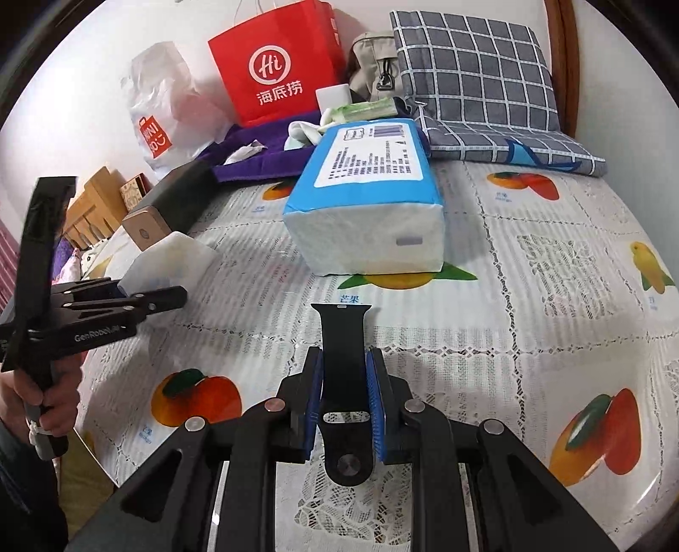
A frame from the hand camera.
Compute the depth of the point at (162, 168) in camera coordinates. I'd say 470 millimetres.
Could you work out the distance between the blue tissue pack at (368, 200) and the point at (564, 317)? Roughly 138 millimetres.
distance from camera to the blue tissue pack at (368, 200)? That's 130 millimetres.
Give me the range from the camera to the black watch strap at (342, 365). 119 millimetres, roughly.
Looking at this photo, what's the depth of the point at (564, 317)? Roughly 118 millimetres from the viewpoint.
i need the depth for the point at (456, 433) 68 millimetres.
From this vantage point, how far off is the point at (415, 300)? It's about 152 millimetres away.
